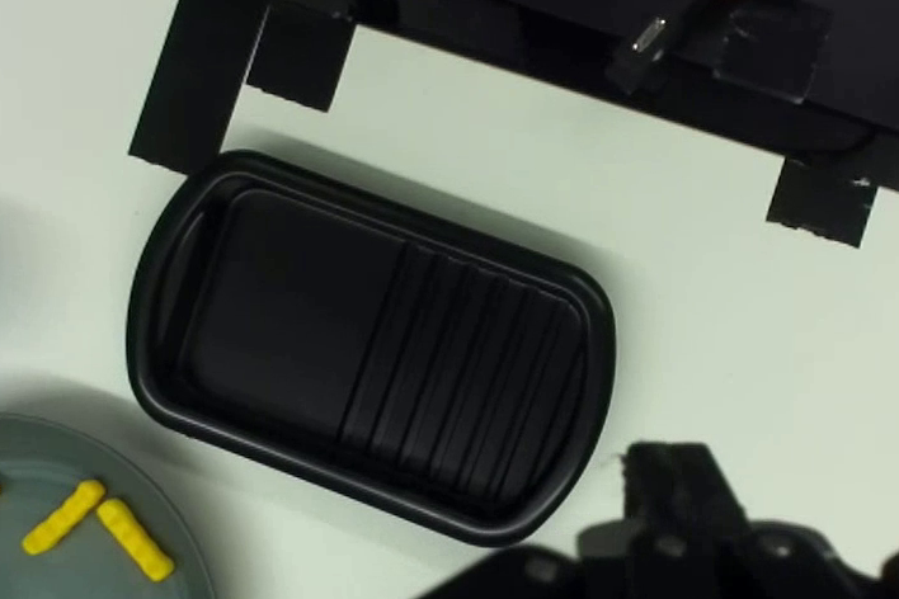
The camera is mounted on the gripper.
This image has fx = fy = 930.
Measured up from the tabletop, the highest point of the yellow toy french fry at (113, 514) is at 21 mm.
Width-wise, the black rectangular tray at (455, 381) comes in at 153 mm.
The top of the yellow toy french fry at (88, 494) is 20 mm above the tabletop.
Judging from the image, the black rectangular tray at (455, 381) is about 260 mm long.
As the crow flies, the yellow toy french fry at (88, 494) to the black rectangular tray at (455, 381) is 215 mm.
